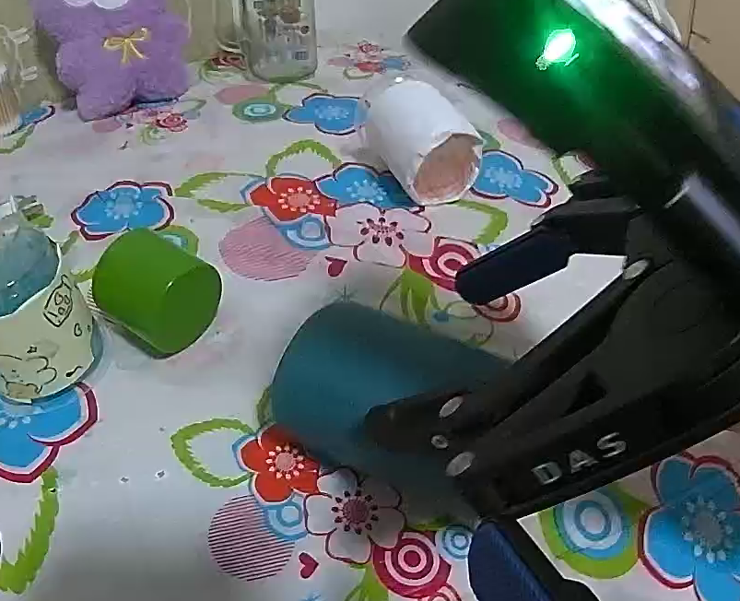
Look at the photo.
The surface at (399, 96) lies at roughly 387 mm from the camera.
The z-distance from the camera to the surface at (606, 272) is 359 mm.
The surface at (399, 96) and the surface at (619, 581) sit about 327 mm from each other.
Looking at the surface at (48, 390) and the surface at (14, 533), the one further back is the surface at (48, 390).
